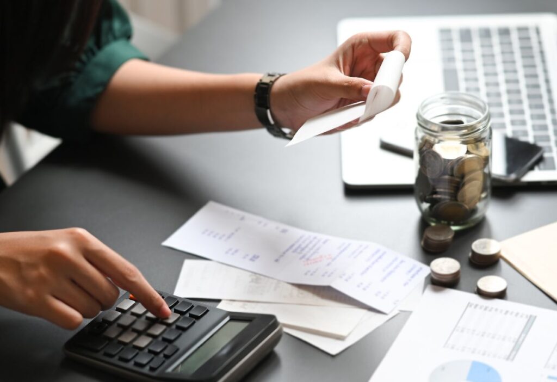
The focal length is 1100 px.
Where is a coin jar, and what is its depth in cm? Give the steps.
Position in the image: (453, 160)
Opposite edges: (453, 92), (453, 229)
Size in pixels = 229 - 92 = 137 px
True size ≈ 10.6 cm
Distance from the camera = focal length * true size / size in pixels = 1100 * 10.6 / 137 = 85.1 cm
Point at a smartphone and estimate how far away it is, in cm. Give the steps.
Position in the image: (501, 153)
Opposite edges: (379, 141), (538, 160)
Size in pixels = sqrt((538 - 379)^2 + (160 - 141)^2) = 160 px
True size ≈ 13.6 cm
Distance from the camera = focal length * true size / size in pixels = 1100 * 13.6 / 160 = 93.5 cm
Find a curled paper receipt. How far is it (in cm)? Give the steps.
Position in the image: (360, 109)
Opposite edges: (286, 145), (403, 65)
Size in pixels = sqrt((403 - 286)^2 + (145 - 65)^2) = 142 px
True size ≈ 10.4 cm
Distance from the camera = focal length * true size / size in pixels = 1100 * 10.4 / 142 = 80.6 cm
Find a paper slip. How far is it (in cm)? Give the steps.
Position in the image: (301, 255)
Opposite edges: (180, 228), (416, 284)
Size in pixels = sqrt((416 - 180)^2 + (284 - 228)^2) = 243 px
True size ≈ 19.1 cm
Distance from the camera = focal length * true size / size in pixels = 1100 * 19.1 / 243 = 86.5 cm
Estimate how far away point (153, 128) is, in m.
1.035
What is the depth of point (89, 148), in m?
1.045
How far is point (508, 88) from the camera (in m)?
1.060
